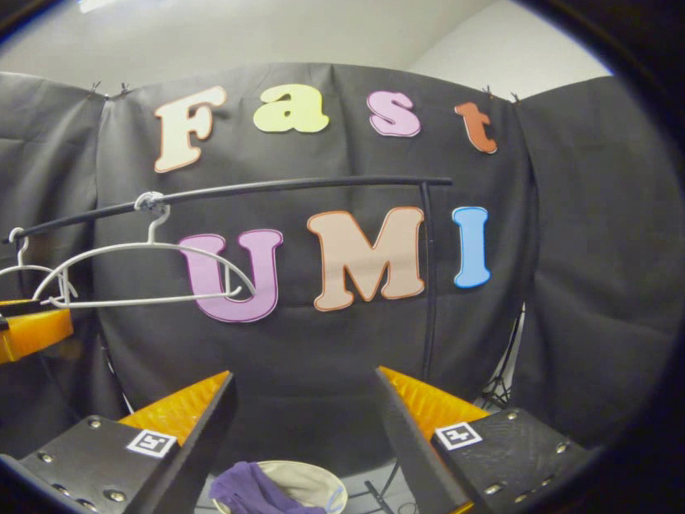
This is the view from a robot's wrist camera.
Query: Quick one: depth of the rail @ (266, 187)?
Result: 15.0 in
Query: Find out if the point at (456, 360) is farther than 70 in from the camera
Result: no
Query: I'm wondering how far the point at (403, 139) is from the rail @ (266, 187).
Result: 25.3 in
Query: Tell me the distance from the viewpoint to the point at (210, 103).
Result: 26.5 in
